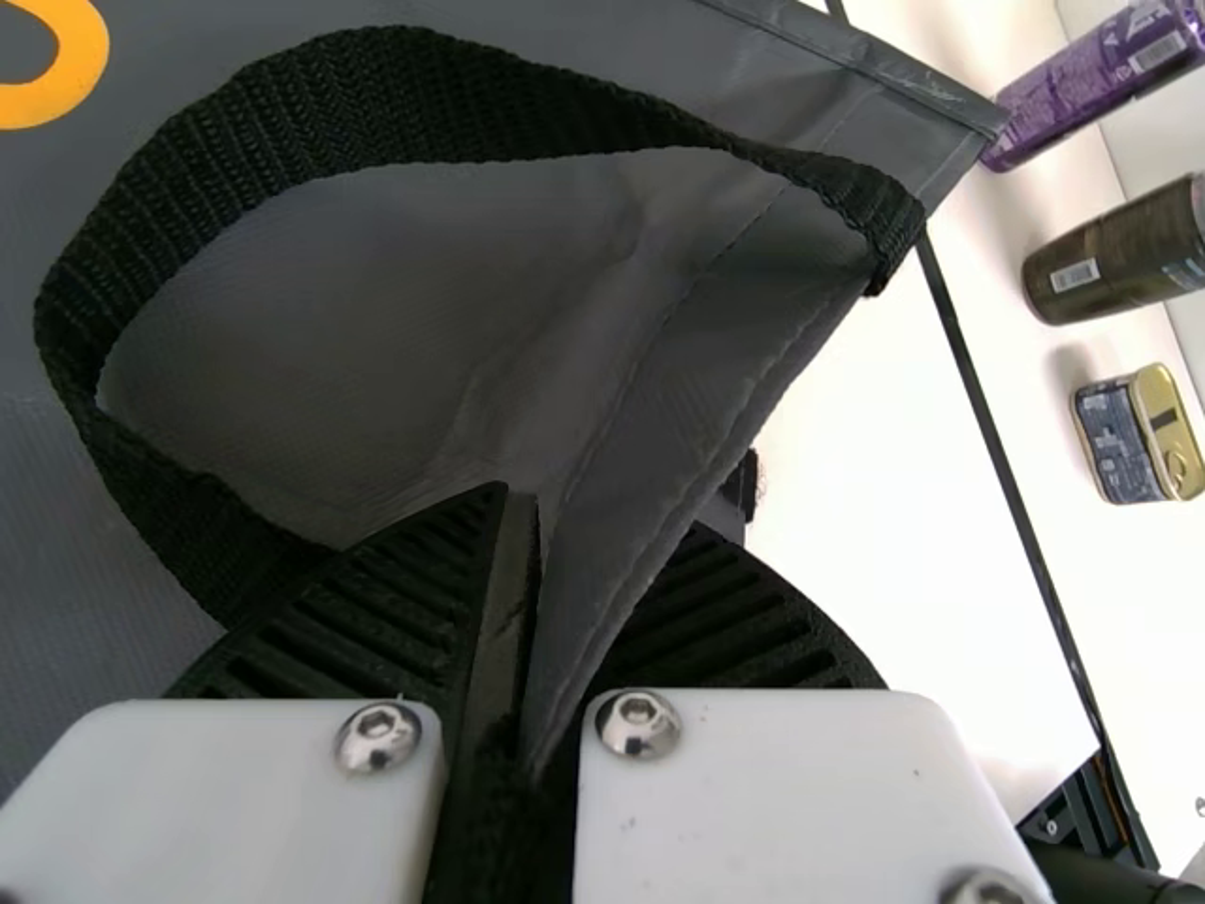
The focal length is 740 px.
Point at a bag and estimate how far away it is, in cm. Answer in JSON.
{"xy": [328, 338], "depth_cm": 21.9}
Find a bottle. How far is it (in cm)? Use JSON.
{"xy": [1153, 42], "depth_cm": 45.5}
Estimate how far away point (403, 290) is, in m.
0.228
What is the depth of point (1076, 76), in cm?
49.4
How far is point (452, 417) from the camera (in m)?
0.229
